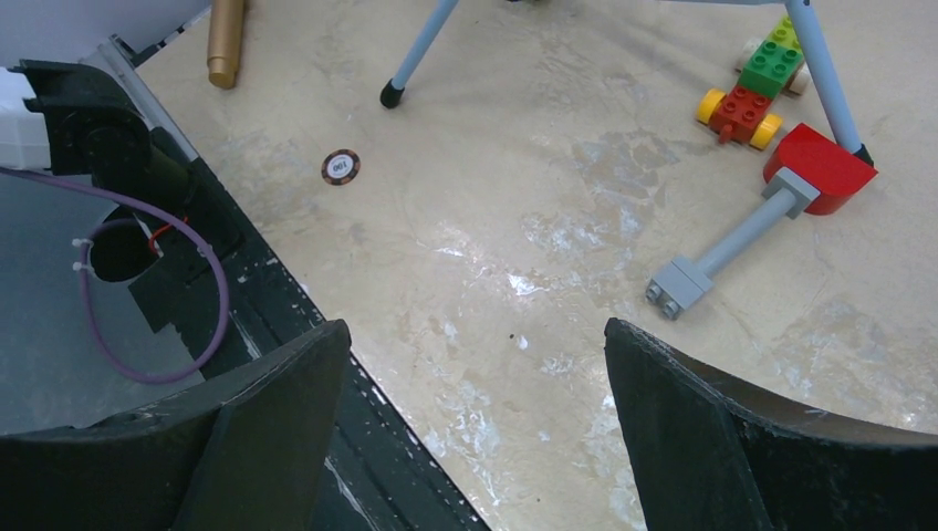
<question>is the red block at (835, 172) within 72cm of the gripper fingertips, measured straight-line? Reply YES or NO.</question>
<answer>YES</answer>
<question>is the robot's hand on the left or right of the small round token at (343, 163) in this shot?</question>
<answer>Right</answer>
